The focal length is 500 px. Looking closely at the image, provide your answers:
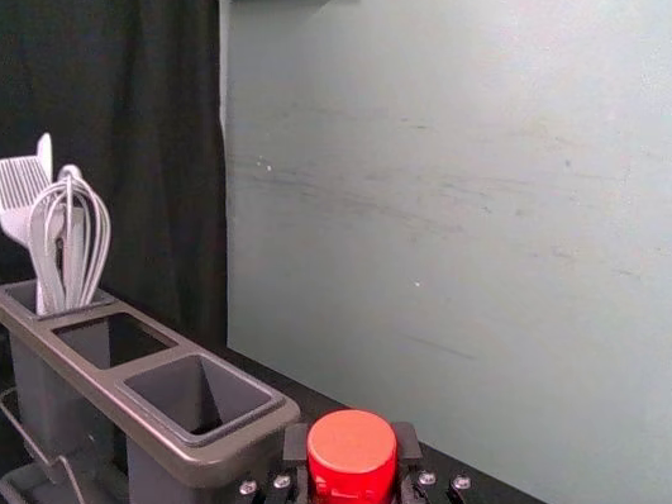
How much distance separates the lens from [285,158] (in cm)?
88.8

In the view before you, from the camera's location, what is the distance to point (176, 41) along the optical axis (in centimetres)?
86.9

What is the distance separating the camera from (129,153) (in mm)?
890

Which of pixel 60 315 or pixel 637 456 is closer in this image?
pixel 60 315

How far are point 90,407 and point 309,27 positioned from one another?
67.9 cm

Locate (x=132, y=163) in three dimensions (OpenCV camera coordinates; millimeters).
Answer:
(-373, -161, 897)

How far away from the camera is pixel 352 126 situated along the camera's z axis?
792 millimetres

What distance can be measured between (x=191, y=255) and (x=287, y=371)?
1.008 feet

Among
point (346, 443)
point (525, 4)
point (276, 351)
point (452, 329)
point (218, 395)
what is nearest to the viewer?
point (346, 443)

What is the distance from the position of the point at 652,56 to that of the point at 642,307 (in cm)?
28.7

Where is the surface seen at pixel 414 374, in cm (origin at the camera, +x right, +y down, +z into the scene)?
(12.9, 20.3, 83.0)

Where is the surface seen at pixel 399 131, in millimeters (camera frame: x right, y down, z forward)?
(94, -180, 749)

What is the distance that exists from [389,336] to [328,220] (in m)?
0.22

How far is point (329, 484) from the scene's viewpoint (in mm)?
129

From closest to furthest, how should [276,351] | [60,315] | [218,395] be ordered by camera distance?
[218,395] → [60,315] → [276,351]

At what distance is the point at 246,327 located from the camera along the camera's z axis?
105.8 centimetres

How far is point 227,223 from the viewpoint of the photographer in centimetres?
101.5

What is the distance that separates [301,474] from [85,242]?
9.54 inches

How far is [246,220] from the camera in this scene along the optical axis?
0.98 metres

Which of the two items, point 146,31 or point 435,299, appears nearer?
point 435,299

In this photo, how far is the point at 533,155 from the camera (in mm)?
647

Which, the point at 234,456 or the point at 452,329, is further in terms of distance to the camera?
the point at 452,329

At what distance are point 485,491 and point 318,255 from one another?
0.54m
